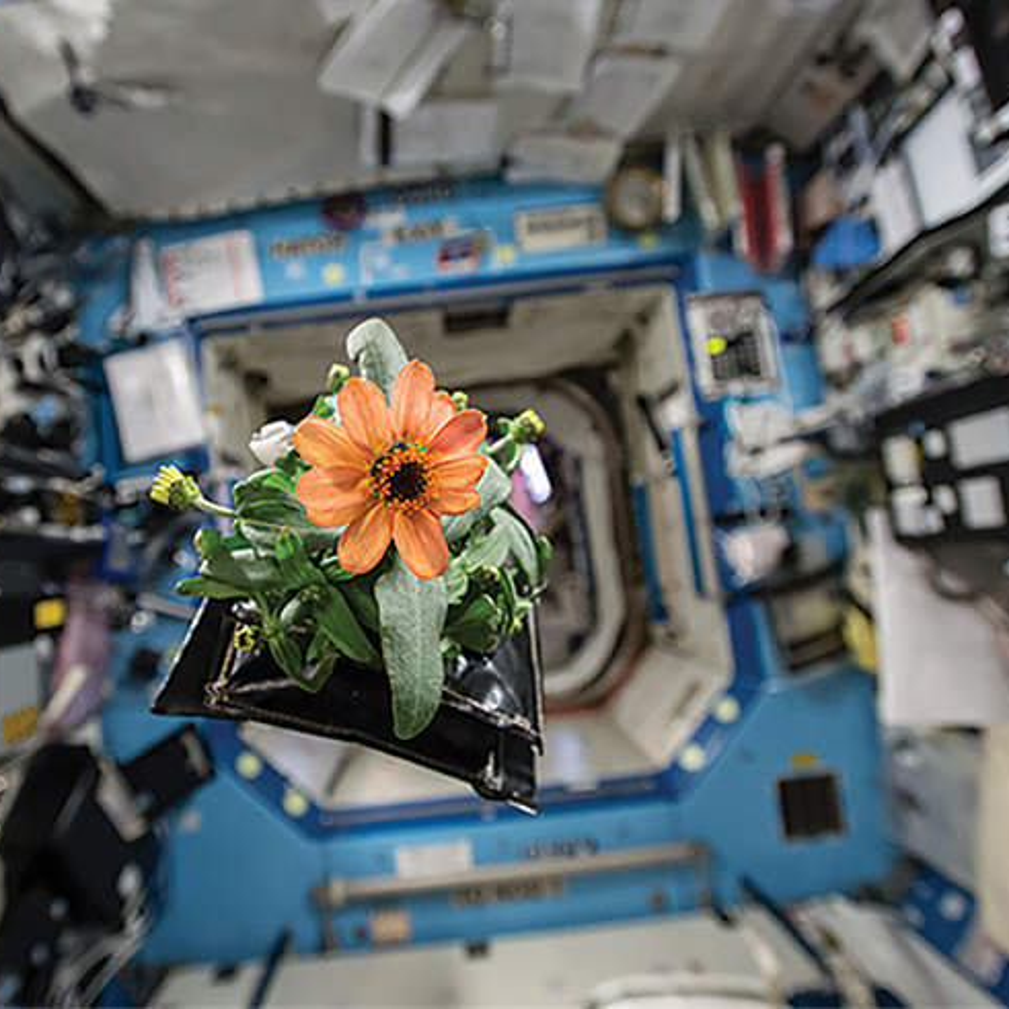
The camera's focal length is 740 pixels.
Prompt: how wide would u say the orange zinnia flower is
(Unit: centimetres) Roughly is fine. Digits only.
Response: 6

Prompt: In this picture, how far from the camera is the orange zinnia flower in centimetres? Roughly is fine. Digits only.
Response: 21

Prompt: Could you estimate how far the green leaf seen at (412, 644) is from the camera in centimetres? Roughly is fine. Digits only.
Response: 22

